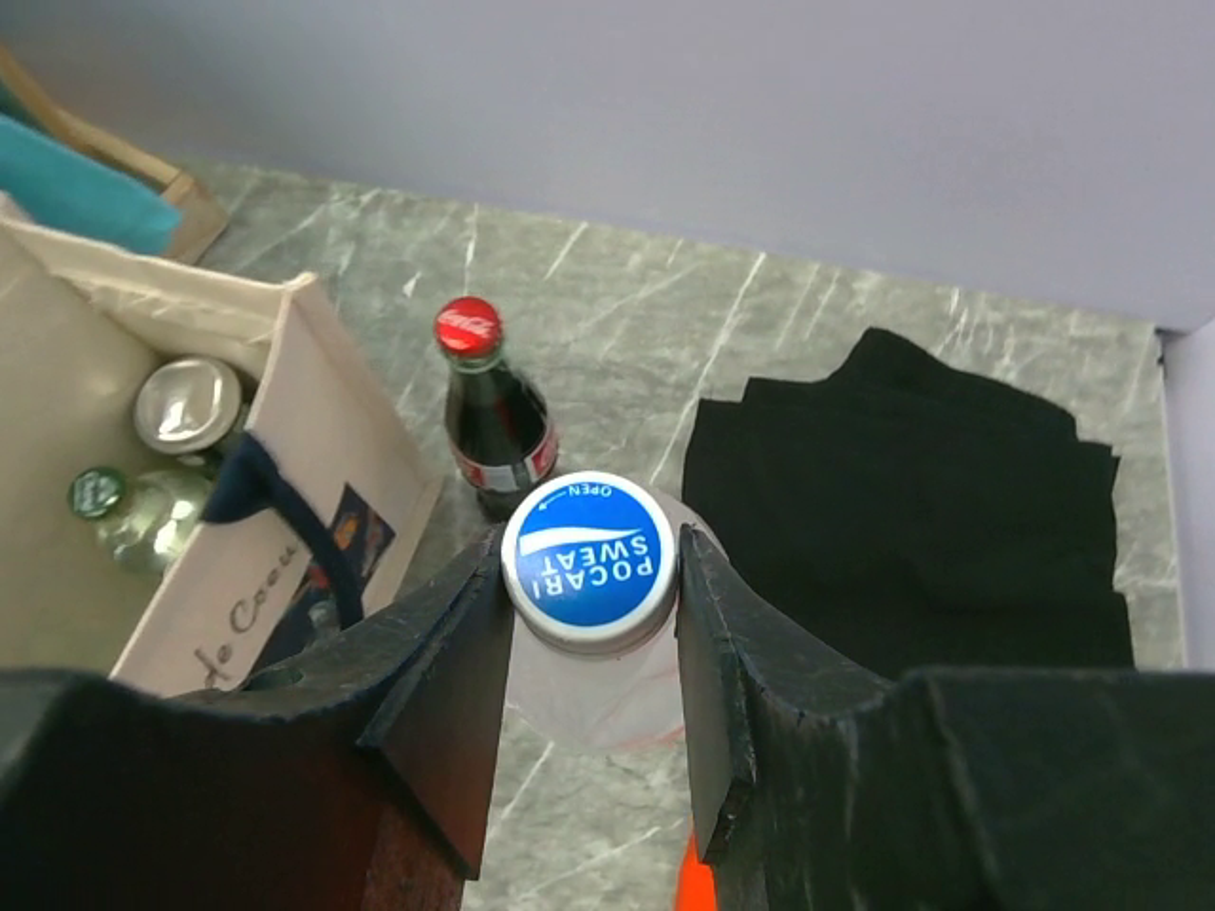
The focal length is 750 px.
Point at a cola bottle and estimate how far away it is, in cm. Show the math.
Location: (500, 427)
Endpoints: (447, 425), (530, 383)
Size in pixels = sqrt((530 - 447)^2 + (425 - 383)^2) = 93 px
Physical size ≈ 4.8 cm
Distance = focal length * physical size / size in pixels = 750 * 4.8 / 93 = 38.7 cm
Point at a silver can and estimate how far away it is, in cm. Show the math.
Location: (192, 409)
Endpoints: (170, 454), (212, 359)
Size in pixels = sqrt((212 - 170)^2 + (454 - 359)^2) = 104 px
Physical size ≈ 5.5 cm
Distance = focal length * physical size / size in pixels = 750 * 5.5 / 104 = 39.7 cm
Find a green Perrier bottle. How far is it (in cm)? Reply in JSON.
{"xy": [145, 517], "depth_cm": 37.3}
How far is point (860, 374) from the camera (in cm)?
53.2
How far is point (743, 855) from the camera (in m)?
0.066
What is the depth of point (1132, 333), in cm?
60.2
